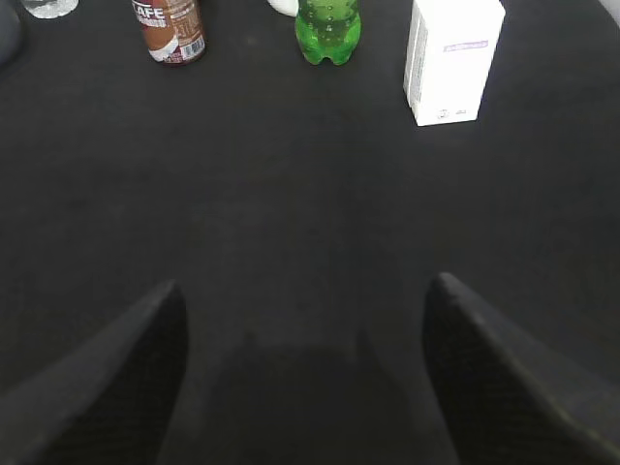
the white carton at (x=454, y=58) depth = 12.9 inches
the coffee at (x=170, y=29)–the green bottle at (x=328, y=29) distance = 5.4 inches
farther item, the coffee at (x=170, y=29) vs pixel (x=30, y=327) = the coffee at (x=170, y=29)
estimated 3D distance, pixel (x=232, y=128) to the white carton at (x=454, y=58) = 7.0 inches
